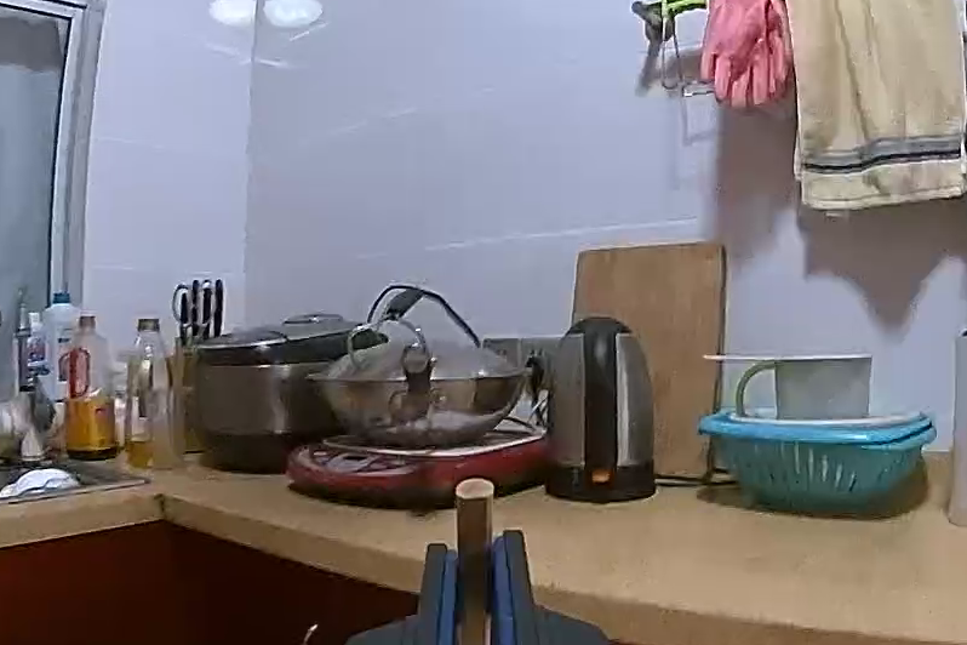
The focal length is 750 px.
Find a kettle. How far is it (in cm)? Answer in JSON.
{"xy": [601, 386], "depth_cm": 90.3}
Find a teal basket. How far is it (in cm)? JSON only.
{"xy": [811, 468], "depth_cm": 76.7}
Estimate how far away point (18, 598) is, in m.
0.82
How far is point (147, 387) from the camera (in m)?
1.22
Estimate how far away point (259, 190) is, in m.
1.75
